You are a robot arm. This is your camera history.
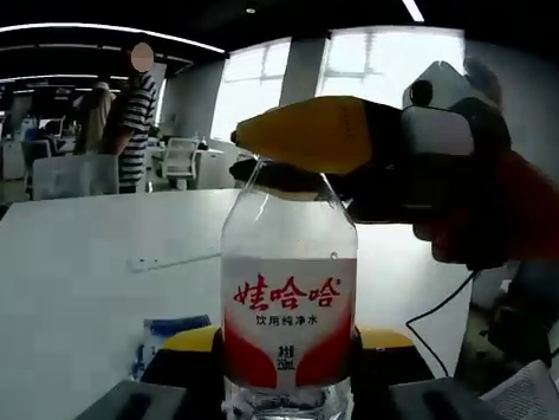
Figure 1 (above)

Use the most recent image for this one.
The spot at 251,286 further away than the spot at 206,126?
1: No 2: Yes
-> 1
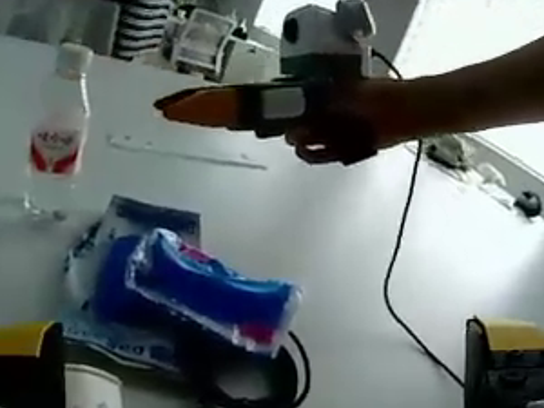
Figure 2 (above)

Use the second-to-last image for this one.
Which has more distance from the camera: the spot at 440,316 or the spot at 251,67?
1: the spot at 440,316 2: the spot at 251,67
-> 2
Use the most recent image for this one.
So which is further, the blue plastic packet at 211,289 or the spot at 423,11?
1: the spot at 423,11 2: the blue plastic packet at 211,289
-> 1
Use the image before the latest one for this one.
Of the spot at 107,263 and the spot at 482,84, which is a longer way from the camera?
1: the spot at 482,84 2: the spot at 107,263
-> 2
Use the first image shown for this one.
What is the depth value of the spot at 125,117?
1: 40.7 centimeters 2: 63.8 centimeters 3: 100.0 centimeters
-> 3
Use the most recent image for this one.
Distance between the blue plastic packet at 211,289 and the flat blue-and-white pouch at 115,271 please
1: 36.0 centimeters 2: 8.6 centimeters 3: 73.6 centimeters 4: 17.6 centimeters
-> 2
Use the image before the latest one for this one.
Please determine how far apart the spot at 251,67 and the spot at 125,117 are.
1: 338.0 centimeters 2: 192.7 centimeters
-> 1
